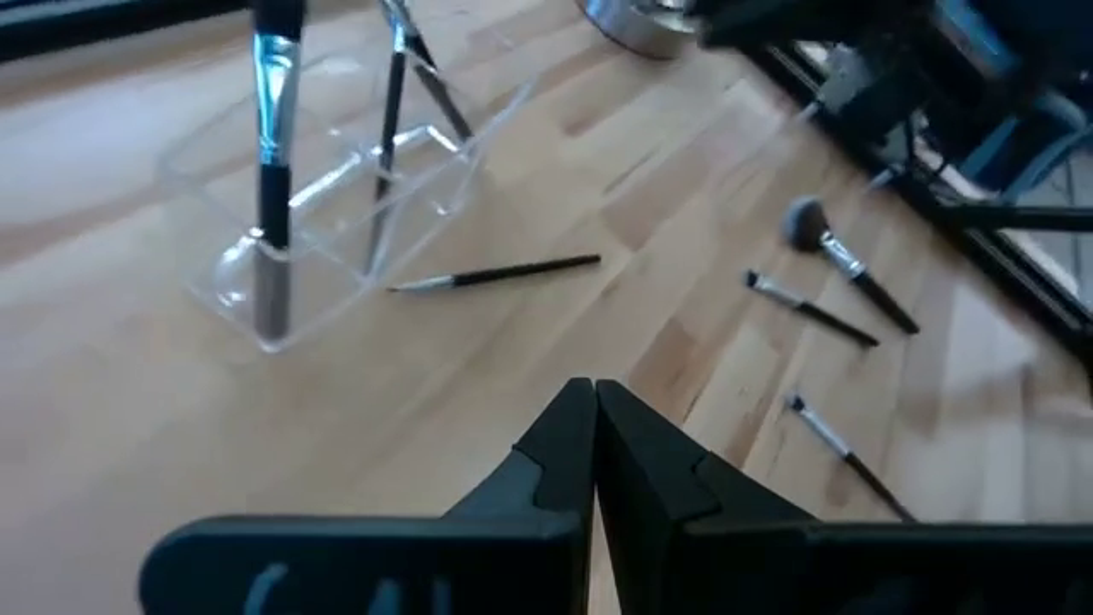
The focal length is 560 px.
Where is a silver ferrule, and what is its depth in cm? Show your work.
Pixel: (275, 48)
Opposite edges: (276, 36), (276, 164)
Apparent span = 164 - 36 = 128 px
Physical span ≈ 4.5 cm
Depth = focal length * physical span / apparent span = 560 * 4.5 / 128 = 19.7 cm
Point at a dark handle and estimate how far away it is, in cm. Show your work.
Pixel: (863, 281)
Opposite edges: (857, 275), (915, 333)
Apparent span = sqrt((915 - 857)^2 + (333 - 275)^2) = 82 px
Physical span ≈ 7.2 cm
Depth = focal length * physical span / apparent span = 560 * 7.2 / 82 = 49.2 cm
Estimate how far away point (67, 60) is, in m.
0.267
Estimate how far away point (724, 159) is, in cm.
48.5
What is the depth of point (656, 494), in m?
0.066
